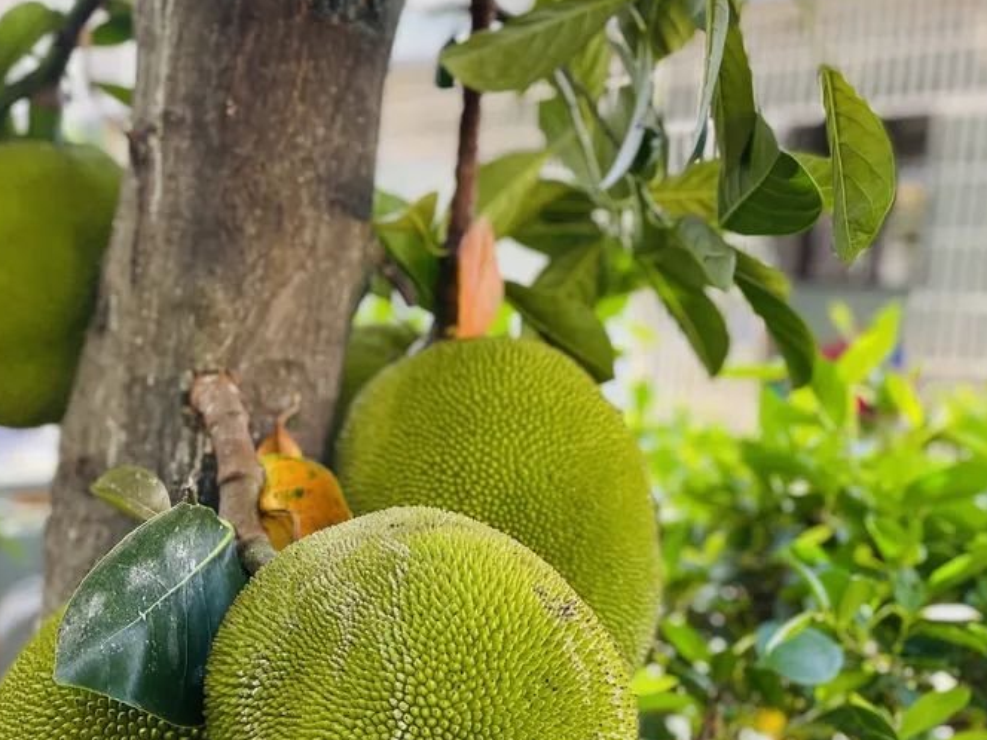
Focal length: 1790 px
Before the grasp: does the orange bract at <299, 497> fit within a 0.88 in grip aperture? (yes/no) No.
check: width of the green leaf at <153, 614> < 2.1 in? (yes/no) No.
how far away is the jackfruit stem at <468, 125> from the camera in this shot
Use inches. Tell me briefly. Maybe 50.6 in.
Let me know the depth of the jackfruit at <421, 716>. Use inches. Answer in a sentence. It's about 35.1 in away.
